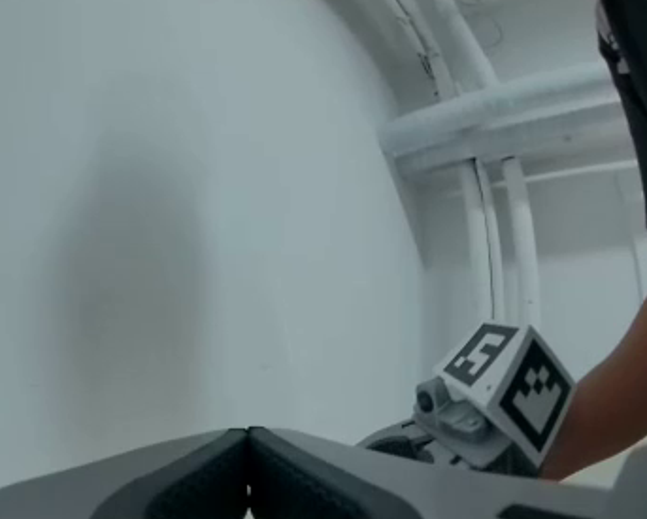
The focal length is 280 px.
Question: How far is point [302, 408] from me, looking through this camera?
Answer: 24.3 in

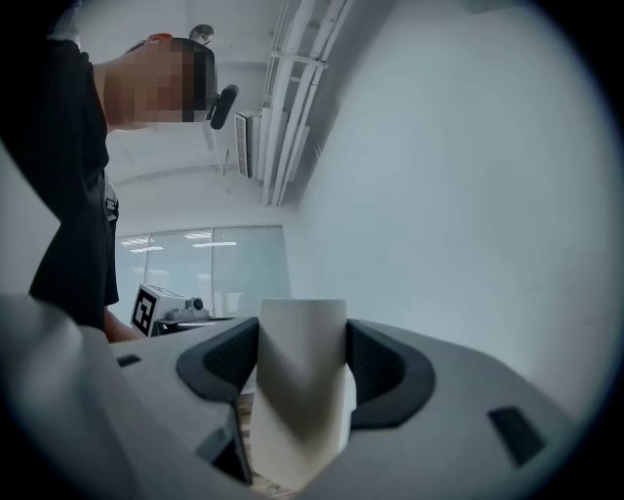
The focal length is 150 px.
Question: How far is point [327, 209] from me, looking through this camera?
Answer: 57.2 in

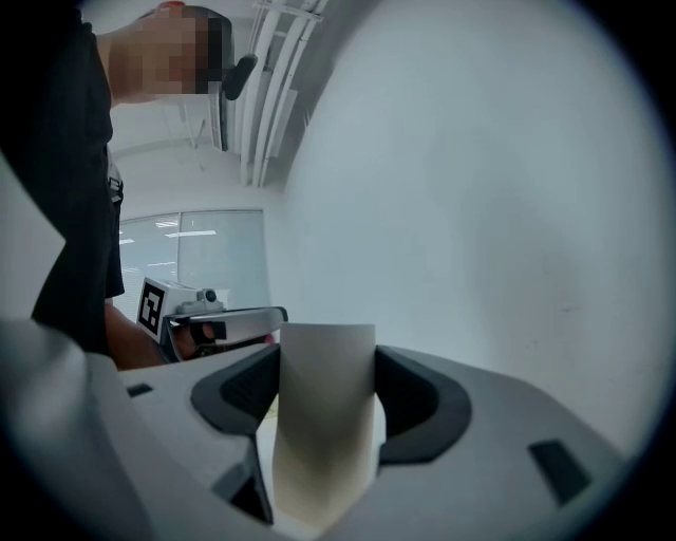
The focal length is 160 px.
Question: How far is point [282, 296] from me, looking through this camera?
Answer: 74.7 in

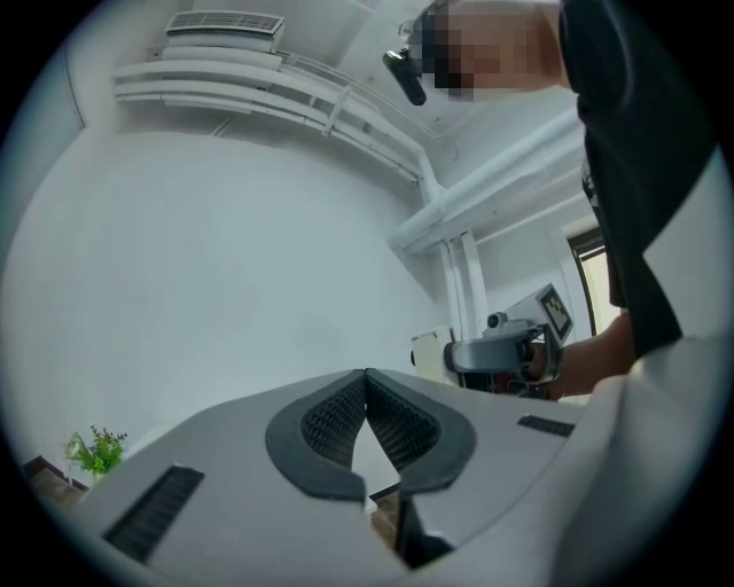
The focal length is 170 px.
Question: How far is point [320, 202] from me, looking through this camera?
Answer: 45.4 in

